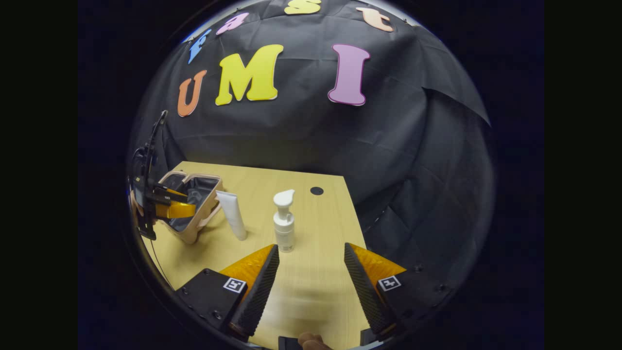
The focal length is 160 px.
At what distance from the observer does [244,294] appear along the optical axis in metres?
0.067

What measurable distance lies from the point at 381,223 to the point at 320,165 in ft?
2.231

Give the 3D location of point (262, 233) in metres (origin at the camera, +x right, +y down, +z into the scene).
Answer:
(-0.147, 0.155, 0.469)

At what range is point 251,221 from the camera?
19.89 inches

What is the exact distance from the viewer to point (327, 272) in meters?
0.378

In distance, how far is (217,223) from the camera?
1.544 feet

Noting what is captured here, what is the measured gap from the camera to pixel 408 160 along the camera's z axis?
767mm

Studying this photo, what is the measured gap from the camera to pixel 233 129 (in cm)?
67.6

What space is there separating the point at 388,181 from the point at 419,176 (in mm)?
192

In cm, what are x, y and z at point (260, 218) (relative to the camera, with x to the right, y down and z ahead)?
(-16.6, 11.3, 52.1)

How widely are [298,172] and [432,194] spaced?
734 mm

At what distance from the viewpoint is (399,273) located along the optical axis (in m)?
0.076

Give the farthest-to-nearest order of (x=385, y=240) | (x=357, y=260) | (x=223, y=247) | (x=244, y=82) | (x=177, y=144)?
1. (x=385, y=240)
2. (x=177, y=144)
3. (x=244, y=82)
4. (x=223, y=247)
5. (x=357, y=260)

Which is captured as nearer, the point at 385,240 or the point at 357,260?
the point at 357,260

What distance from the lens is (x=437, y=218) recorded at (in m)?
0.617

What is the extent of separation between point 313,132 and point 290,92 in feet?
0.776

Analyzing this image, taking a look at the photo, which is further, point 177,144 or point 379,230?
point 379,230
